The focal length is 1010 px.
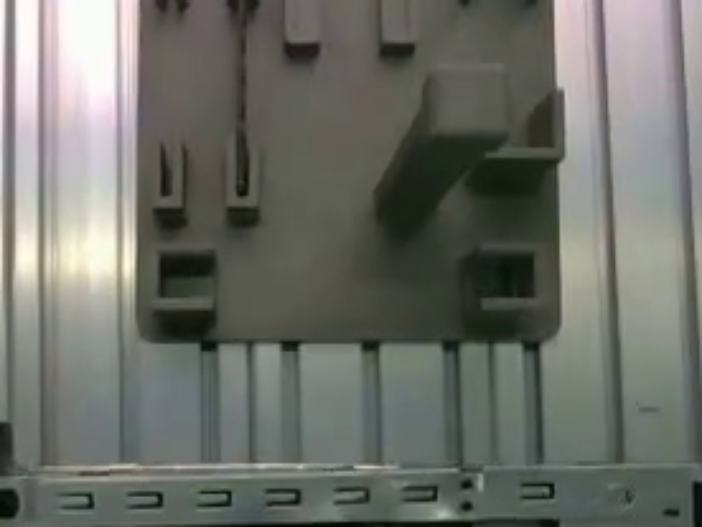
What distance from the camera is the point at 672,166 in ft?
1.768

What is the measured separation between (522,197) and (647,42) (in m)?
0.107

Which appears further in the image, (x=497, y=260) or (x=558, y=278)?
(x=558, y=278)

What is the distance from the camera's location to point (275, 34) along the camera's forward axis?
0.519 m

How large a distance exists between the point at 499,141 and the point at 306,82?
16.1cm

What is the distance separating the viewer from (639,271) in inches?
20.71

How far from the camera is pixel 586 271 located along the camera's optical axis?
0.523m

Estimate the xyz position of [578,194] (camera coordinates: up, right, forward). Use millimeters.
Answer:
(33, 112, 530)

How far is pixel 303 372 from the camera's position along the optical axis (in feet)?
1.624

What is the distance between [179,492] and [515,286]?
0.740 feet

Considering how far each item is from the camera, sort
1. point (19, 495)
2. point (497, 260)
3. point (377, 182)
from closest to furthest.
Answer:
1. point (19, 495)
2. point (497, 260)
3. point (377, 182)

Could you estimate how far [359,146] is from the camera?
1.687 ft

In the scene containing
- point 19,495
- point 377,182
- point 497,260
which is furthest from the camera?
point 377,182

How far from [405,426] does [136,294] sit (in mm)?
148

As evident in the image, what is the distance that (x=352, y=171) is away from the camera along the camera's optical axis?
20.15 inches

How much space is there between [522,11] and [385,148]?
99mm

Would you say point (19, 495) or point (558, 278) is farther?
point (558, 278)

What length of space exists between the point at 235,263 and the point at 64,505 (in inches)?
8.17

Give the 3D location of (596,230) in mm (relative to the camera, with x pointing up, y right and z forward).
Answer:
(15, 121, 529)

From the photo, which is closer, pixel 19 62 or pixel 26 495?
pixel 26 495

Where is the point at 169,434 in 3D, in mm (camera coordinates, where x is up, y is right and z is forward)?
(-83, -89, 484)

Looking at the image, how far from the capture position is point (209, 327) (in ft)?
1.602

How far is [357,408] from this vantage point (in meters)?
0.495
